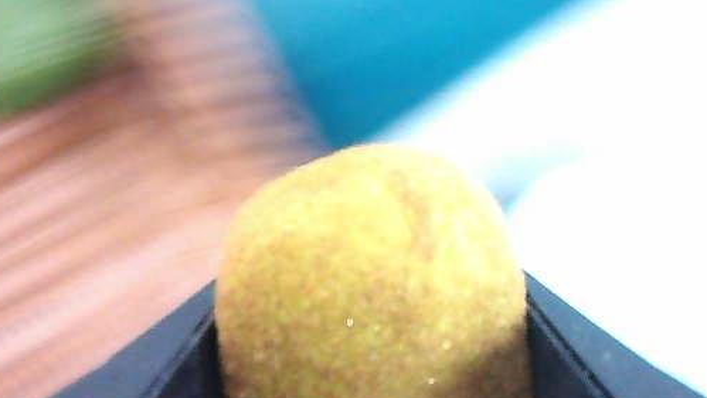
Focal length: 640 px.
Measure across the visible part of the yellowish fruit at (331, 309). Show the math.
Real span: about 4.7 cm
Opposite edges: (216, 309), (526, 309)
Apparent span = 526 - 216 = 310 px
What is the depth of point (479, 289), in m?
0.091
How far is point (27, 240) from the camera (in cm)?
26.7
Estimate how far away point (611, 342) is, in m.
0.092
